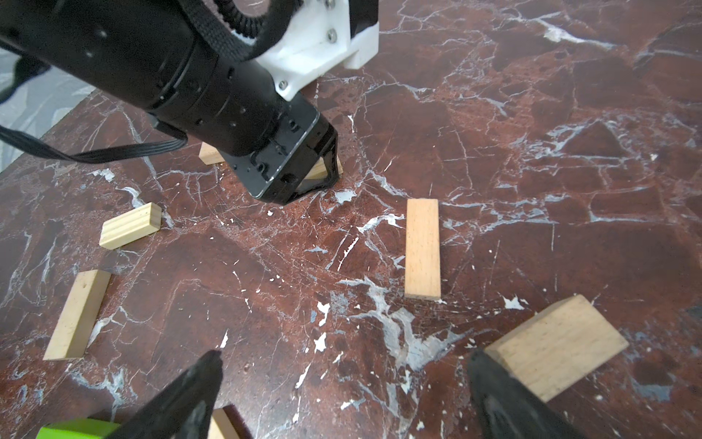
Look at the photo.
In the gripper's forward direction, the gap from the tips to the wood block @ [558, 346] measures 3.2 cm.
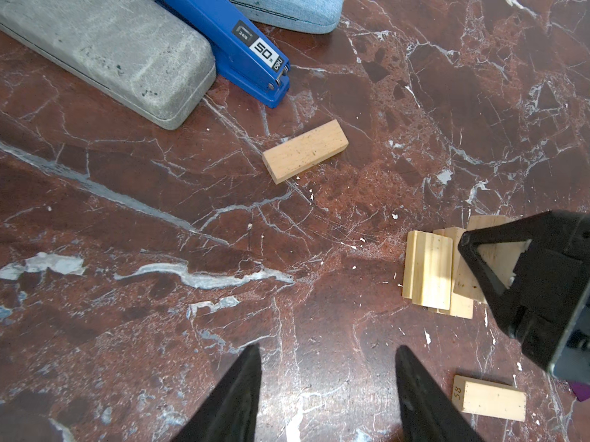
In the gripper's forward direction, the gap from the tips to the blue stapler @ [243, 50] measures 16.2 cm.
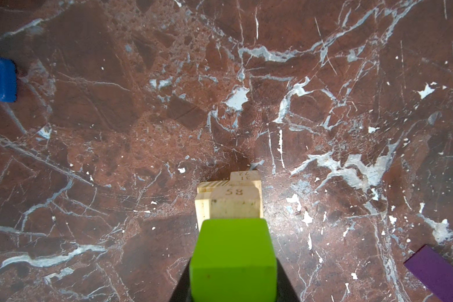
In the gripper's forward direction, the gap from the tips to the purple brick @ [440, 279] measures 5.3 cm.
